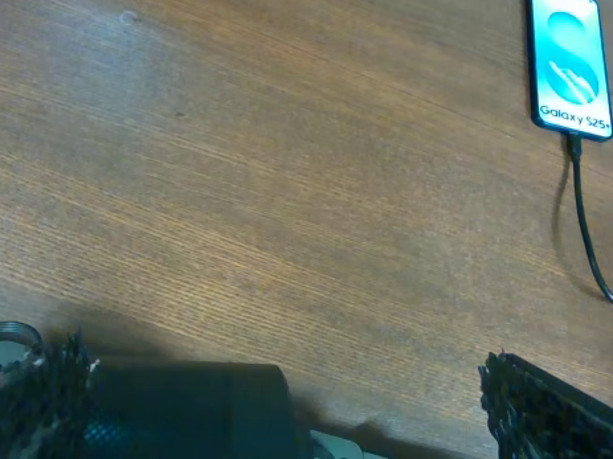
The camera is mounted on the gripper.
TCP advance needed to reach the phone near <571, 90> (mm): 321
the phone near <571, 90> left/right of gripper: right
